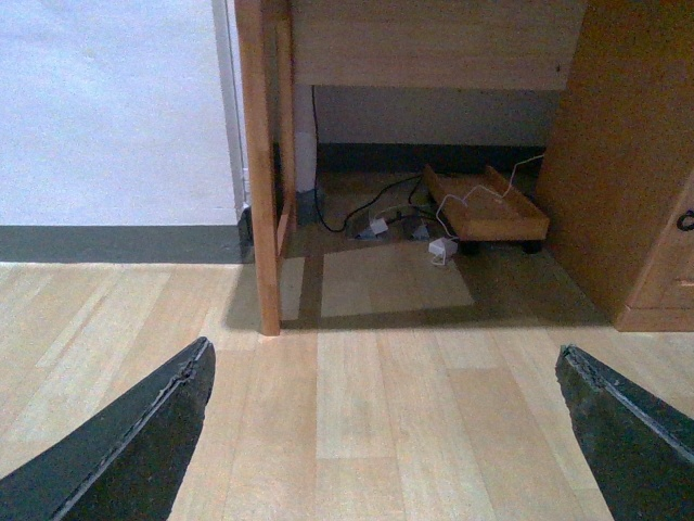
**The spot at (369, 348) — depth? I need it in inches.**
33.8in.

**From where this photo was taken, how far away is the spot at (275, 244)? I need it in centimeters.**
Roughly 79.6cm from the viewpoint.

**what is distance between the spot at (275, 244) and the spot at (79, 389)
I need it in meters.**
I'd say 0.423m.

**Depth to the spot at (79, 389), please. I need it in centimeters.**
The spot at (79, 389) sits about 74.7cm away.

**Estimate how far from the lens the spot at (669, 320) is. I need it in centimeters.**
Around 90.2cm.

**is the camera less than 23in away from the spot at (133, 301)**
No.

